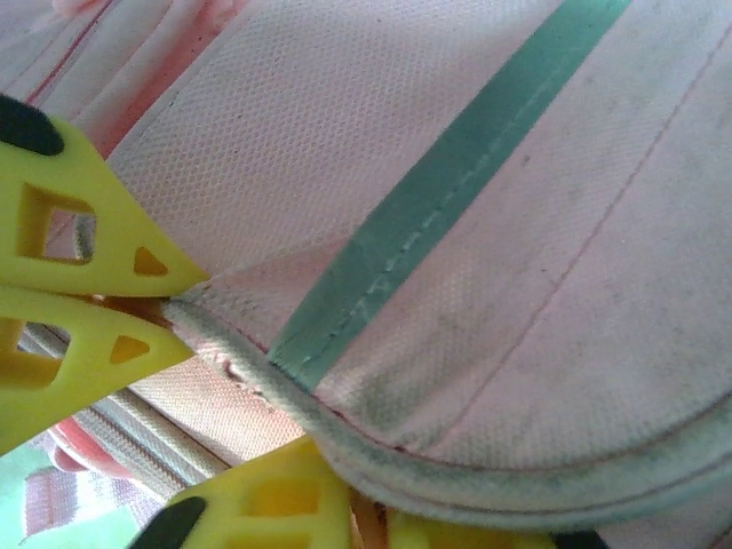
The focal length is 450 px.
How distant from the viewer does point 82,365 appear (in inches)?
2.88

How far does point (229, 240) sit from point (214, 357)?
2.9 centimetres

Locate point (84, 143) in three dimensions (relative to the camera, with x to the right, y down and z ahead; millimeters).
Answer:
(-44, -21, 69)

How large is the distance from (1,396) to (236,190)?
5.8 cm

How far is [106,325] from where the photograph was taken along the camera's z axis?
0.075m

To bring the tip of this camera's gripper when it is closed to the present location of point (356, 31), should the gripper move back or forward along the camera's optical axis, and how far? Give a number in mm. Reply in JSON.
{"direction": "forward", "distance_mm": 24}

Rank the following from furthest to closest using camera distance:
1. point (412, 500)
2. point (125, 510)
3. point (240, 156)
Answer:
point (125, 510) > point (240, 156) > point (412, 500)

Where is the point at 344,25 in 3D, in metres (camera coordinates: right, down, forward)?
(-0.006, -0.067, 0.118)

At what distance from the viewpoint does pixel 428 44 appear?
0.376 ft

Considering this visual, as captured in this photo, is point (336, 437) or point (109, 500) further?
point (109, 500)

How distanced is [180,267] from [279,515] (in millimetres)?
46

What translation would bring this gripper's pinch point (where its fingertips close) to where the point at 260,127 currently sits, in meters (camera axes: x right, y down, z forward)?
(-0.026, -0.072, 0.014)

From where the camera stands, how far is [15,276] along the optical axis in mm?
65

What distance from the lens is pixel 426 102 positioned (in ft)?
0.352

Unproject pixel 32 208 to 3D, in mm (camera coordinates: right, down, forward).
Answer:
(-52, -11, 69)

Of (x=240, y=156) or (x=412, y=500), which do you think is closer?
(x=412, y=500)

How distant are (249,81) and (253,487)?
9.3 centimetres

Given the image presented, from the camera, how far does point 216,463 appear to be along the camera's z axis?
11.0cm

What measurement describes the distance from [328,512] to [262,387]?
0.89 inches

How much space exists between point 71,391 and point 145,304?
0.018 m

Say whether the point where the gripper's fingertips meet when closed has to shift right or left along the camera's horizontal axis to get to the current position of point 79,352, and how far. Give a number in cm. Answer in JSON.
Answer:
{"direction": "left", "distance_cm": 4.7}

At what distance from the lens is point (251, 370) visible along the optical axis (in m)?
0.075

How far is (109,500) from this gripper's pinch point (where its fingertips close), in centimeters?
17.4

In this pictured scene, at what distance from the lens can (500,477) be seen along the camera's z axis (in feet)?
0.201

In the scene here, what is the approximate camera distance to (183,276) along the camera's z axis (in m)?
0.084

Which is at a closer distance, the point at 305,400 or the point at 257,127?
the point at 305,400

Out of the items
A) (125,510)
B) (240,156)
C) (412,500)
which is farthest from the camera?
(125,510)
